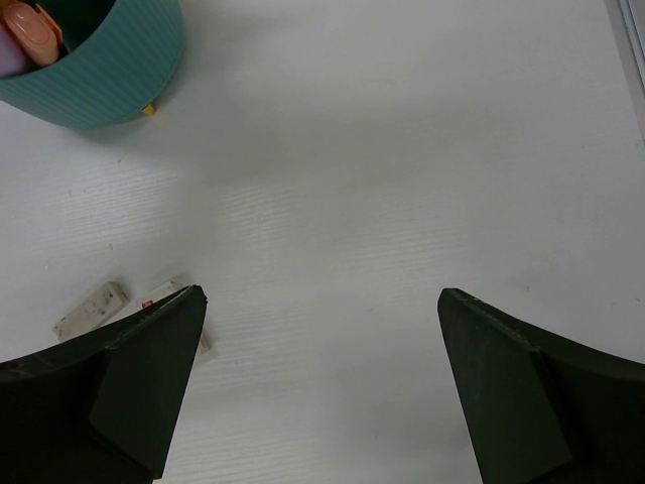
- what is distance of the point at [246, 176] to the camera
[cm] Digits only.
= 29.8
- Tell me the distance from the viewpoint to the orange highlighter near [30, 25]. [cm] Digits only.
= 19.4
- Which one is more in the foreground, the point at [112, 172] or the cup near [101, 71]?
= cup near [101, 71]
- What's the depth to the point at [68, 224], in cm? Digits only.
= 30.5
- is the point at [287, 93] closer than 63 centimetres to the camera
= yes
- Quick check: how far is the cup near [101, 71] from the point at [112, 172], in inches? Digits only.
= 3.6
